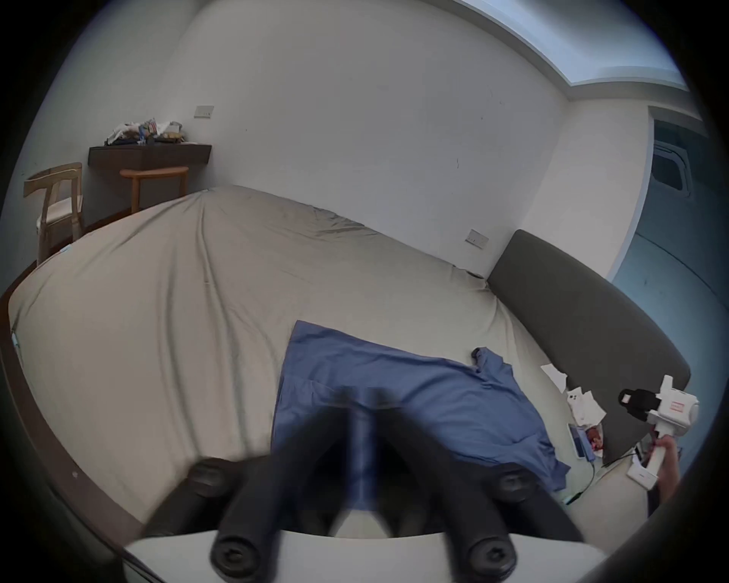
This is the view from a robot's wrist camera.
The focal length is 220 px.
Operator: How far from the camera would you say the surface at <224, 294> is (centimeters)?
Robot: about 40.9 cm
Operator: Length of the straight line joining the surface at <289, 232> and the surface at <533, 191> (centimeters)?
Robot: about 168.9 cm
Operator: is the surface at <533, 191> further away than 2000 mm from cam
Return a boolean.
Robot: false
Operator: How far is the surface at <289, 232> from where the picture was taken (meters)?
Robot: about 0.818 m
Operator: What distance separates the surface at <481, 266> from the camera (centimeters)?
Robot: about 150.6 cm
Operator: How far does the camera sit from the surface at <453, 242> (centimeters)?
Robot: about 142.0 cm
